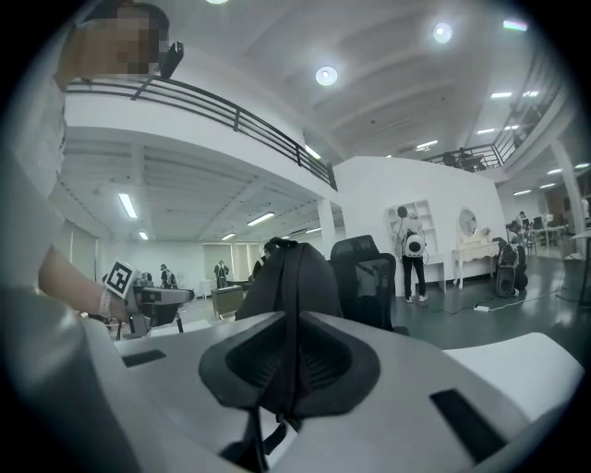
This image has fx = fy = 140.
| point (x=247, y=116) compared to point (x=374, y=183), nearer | point (x=247, y=116) |
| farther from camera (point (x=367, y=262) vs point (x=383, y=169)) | point (x=383, y=169) |
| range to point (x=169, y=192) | 2.12 metres |
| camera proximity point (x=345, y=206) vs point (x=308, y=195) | point (x=308, y=195) |
